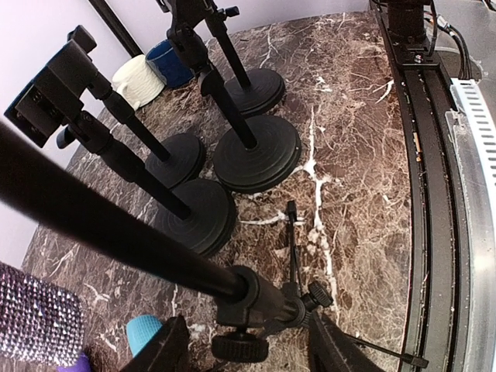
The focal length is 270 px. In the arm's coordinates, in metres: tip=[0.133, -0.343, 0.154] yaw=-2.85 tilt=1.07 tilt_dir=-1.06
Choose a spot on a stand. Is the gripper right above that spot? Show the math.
Stand: pixel (260, 298)
Spot straight below the gripper: (247, 327)
Offset right in the image ≈ 0.008 m
Offset up in the image ≈ 0.009 m
Image right, in the arm's axes = (cos(yaw), sin(yaw)) = (cos(-2.85), sin(-2.85)) = (-0.958, -0.287)
Image up, in the arm's axes = (-sin(yaw), cos(yaw)) = (0.287, -0.958)
Move = offset right × image right + offset up × image up = 0.008 × (-0.958, -0.287) + 0.009 × (0.287, -0.958) = (-0.005, -0.011) m
Target = tip + move = (0.133, -0.343) + (-0.005, -0.011) = (0.128, -0.354) m
Length of the move = √((-0.005)² + (-0.011)²) = 0.012 m
Lined up (within 0.02 m)? 0.012 < 0.02, so yes
